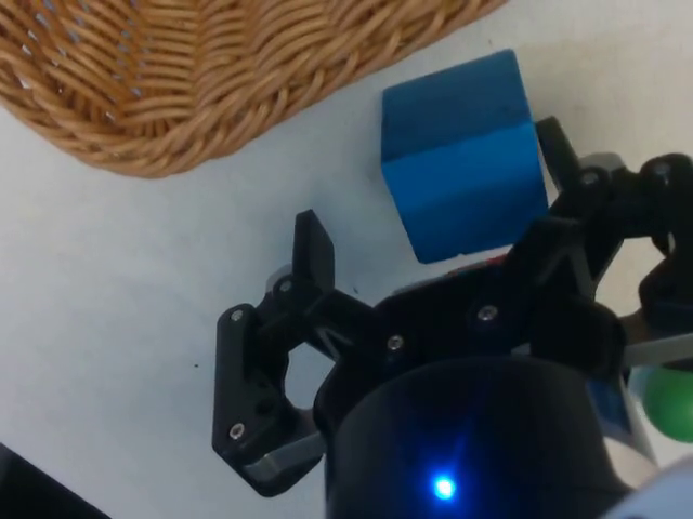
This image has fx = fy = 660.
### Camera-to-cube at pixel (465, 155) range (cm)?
21.1

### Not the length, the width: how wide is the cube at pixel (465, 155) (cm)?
4.9

